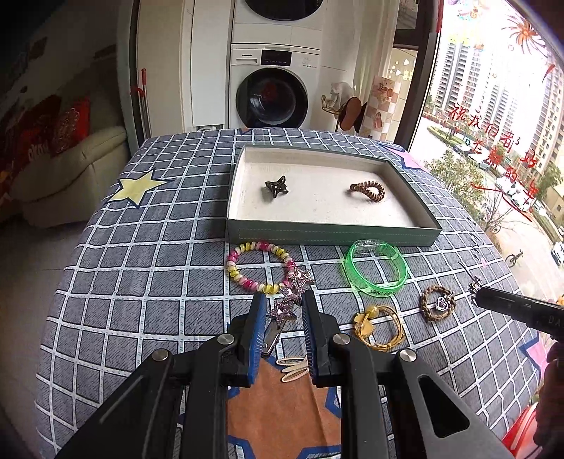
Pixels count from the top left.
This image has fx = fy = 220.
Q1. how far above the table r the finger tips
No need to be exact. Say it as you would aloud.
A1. Seven centimetres

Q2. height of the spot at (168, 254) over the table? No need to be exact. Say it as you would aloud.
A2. Zero centimetres

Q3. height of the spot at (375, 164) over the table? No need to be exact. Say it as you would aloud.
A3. Two centimetres

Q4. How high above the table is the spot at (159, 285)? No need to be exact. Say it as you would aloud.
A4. Zero centimetres

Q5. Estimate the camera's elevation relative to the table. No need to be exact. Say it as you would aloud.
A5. Eighteen centimetres

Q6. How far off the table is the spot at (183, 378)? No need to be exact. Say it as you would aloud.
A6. Eleven centimetres

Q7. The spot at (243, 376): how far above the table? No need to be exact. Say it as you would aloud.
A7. Eleven centimetres

